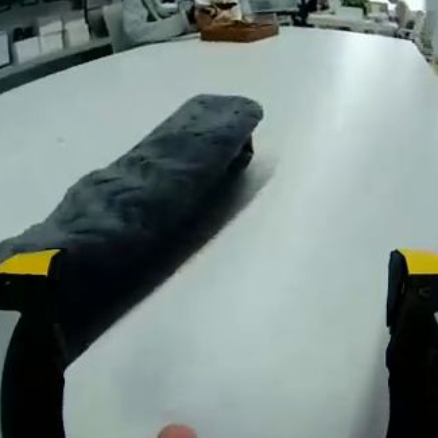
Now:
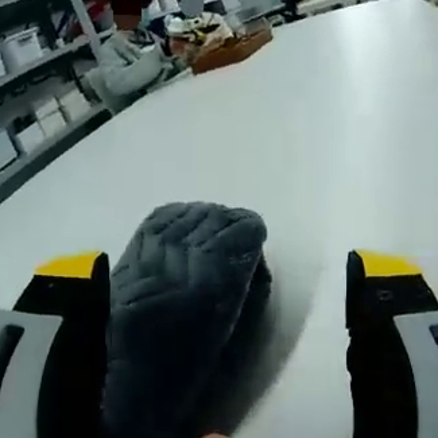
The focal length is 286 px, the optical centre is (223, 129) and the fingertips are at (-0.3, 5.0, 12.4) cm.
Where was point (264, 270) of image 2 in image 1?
[250, 146]
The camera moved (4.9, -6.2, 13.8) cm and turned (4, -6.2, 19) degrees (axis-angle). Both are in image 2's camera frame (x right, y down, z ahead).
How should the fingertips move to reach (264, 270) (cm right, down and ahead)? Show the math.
Same point in image 1: (250, 146)
Lens distortion: too large to triangulate
Estimated depth ≈ 15.6 cm
Right of the camera ≈ 2.5 cm
Down from the camera ≈ 8.5 cm
Offset = (right, down, depth) - fingertips = (2.5, 8.5, 15.6) - (-0.3, 5.0, 12.4) = (2.8, 3.5, 3.2) cm
Between the fingers? no
